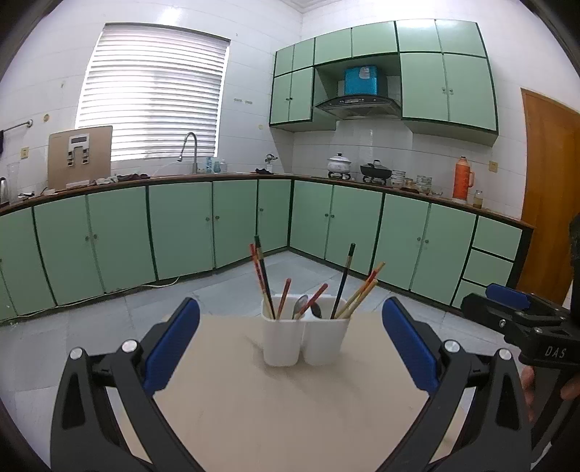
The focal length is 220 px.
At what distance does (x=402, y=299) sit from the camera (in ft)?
4.86

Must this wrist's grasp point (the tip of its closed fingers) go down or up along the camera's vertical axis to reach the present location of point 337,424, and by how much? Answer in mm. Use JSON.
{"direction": "down", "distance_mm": 243}

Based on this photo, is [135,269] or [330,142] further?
[330,142]

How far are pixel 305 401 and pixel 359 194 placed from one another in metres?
1.58

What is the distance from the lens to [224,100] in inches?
72.86

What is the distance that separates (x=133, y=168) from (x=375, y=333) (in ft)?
6.49

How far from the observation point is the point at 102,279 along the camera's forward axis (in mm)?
1053

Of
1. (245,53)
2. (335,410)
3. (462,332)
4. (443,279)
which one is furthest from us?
(245,53)

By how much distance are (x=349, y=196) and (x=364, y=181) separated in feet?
0.94

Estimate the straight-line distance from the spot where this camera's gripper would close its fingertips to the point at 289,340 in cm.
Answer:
24.5

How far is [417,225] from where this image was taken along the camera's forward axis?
4.517 ft

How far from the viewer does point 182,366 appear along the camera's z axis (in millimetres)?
324

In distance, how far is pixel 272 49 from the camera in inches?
78.18

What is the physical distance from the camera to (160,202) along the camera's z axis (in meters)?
1.26

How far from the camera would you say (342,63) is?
5.219ft

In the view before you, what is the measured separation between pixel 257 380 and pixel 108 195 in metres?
1.33

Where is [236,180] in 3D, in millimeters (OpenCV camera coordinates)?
(-418, -450, 1648)

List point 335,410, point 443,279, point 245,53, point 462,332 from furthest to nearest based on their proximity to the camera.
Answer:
point 245,53
point 443,279
point 462,332
point 335,410

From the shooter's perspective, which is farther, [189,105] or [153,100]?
[189,105]

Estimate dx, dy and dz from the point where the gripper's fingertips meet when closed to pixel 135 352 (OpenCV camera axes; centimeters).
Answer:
(-6.1, 1.0, -6.7)

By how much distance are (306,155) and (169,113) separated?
1651 mm

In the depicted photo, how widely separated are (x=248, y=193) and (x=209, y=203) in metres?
0.37

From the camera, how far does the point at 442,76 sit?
1.01 meters

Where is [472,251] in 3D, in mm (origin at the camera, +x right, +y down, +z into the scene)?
(1198, 81, 1119)

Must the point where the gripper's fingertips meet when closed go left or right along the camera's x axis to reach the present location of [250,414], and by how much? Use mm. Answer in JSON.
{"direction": "left", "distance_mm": 61}

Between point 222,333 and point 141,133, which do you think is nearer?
point 222,333

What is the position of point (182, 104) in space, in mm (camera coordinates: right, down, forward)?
(-987, -1221, 1575)
